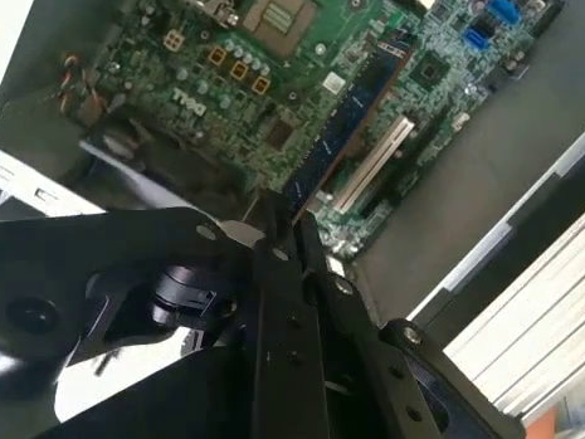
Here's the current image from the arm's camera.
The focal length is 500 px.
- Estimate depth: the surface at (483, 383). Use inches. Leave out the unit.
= 20.0
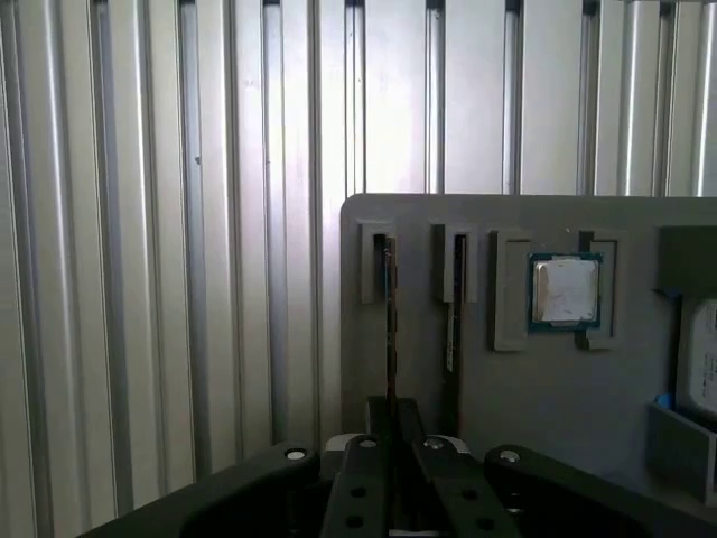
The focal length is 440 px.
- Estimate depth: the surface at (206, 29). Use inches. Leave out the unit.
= 8.1
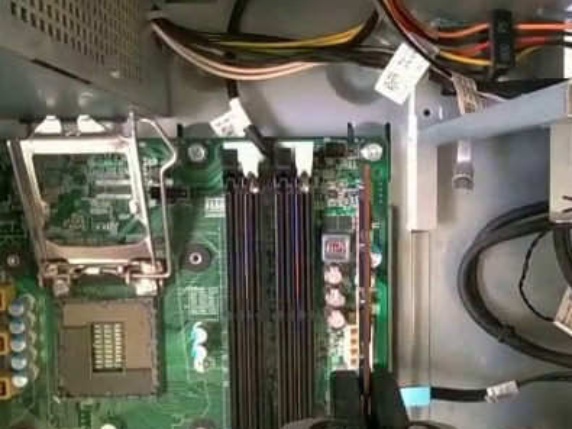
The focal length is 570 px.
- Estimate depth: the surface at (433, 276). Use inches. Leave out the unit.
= 10.0
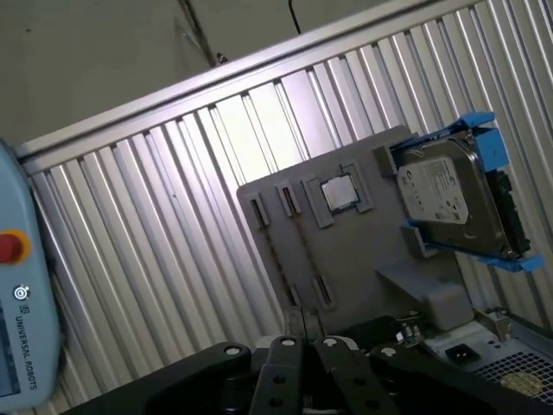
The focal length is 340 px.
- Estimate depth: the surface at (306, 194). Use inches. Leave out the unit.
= 14.7
